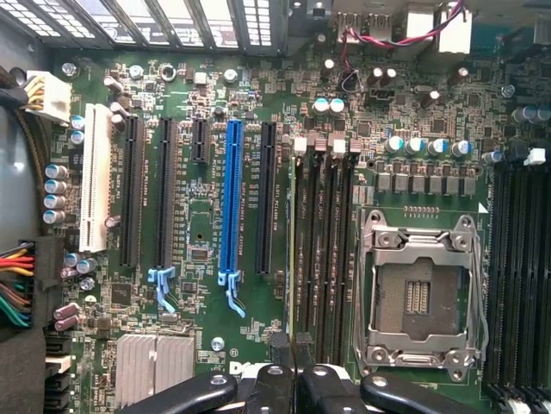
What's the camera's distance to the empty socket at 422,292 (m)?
0.208

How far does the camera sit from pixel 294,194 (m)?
0.206

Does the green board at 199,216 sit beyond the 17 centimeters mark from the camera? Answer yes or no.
Yes

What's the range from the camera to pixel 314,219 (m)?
0.209

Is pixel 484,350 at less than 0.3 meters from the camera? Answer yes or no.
Yes

